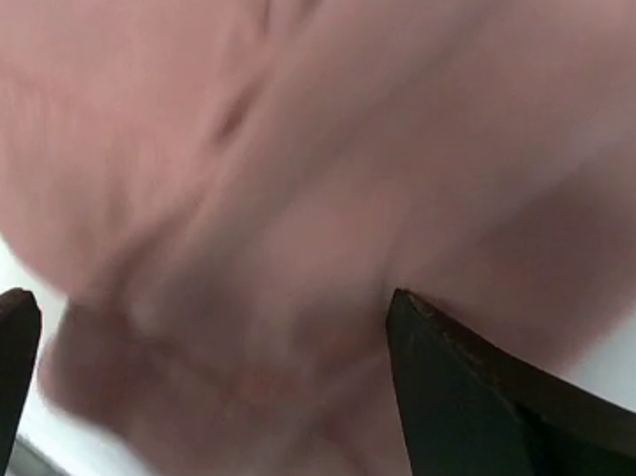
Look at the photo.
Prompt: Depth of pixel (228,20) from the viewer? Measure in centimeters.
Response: roughly 14.2 cm

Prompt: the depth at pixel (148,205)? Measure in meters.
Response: roughly 0.162 m

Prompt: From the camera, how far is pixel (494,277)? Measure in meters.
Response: roughly 0.144 m

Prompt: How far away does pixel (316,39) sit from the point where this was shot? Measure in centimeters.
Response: roughly 13.4 cm

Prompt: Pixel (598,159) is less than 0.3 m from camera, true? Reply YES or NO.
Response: YES

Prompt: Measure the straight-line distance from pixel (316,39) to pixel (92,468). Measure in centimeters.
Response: roughly 14.3 cm

